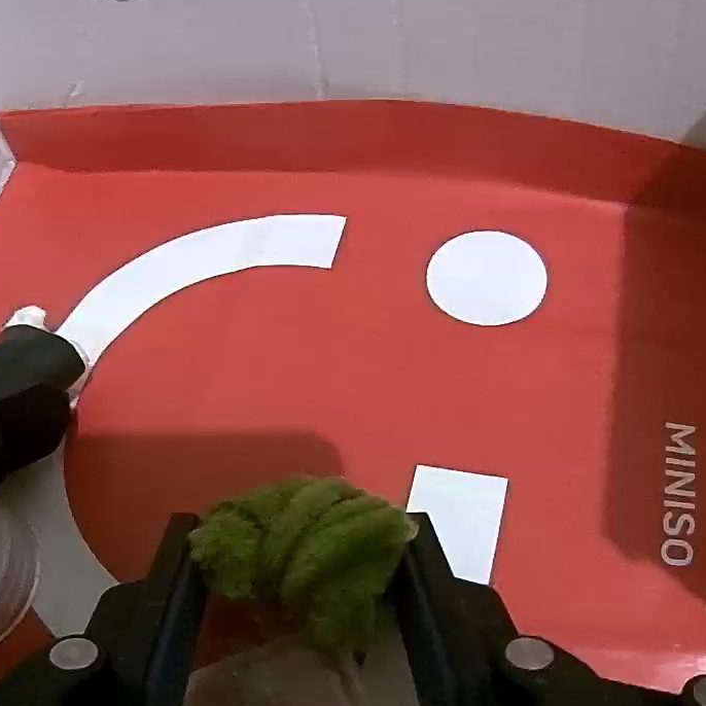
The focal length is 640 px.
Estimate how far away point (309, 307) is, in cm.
16.9
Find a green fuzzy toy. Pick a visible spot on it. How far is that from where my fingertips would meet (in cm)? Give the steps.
Where the fingertips would meet: pixel (297, 545), depth ≈ 12.9 cm
Green fuzzy toy: pixel (307, 542), depth ≈ 10.3 cm
Forward = object depth − fingertip depth = 10.3 − 12.9 = -2.6 cm
Right of the fingertips ≈ 0.1 cm
Down from the fingertips ≈ -0.8 cm
Total distance = √(forward² + right² + down²) = √((-2.6)² + 0.1² + (-0.8)²) = 2.7 cm
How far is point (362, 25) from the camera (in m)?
0.151
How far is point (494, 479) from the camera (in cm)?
13.3
